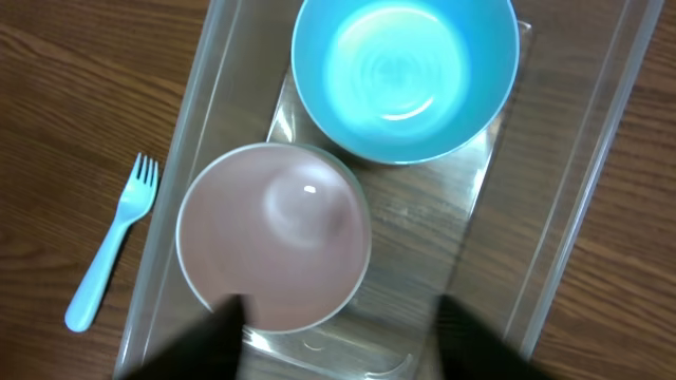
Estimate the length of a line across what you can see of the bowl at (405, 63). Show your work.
Actual span ≈ 11.4 cm
Edges: (296, 82), (512, 82)
Span in the image = 512 - 296 = 216 px
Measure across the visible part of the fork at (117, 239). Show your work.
Actual span ≈ 15.7 cm
Edges: (75, 332), (154, 160)
Span in the image = sqrt((154 - 75)^2 + (332 - 160)^2) = 189 px
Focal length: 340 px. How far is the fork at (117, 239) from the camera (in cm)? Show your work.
Distance from the camera = focal length * actual span / span in the image = 340 * 15.7 / 189 = 28.2 cm
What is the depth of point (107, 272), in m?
0.270
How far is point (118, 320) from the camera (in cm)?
27.8
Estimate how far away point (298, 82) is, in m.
0.188
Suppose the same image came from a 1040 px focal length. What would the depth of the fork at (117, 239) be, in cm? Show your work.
Distance from the camera = focal length * actual span / span in the image = 1040 * 15.7 / 189 = 86.4 cm
